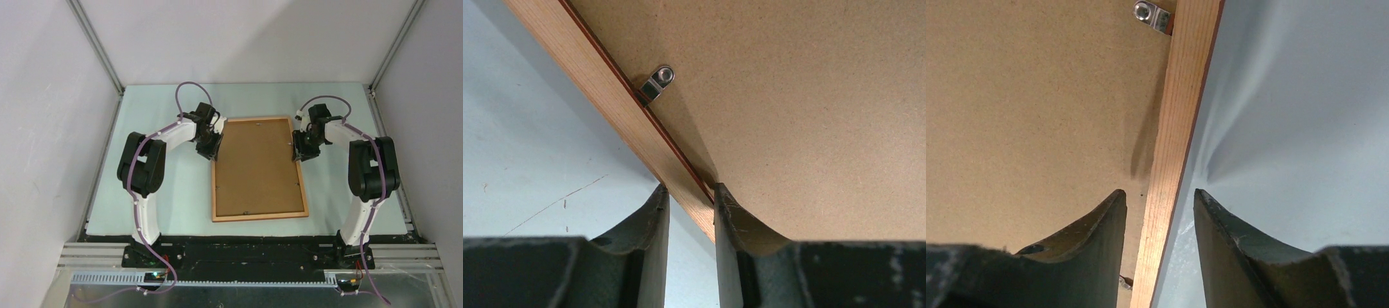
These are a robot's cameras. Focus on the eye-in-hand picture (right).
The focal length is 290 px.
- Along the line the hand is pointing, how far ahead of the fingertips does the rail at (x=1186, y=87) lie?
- 1.1 cm
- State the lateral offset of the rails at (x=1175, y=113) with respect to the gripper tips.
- right by 0.7 cm
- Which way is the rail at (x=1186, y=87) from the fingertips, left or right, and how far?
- right by 1.0 cm
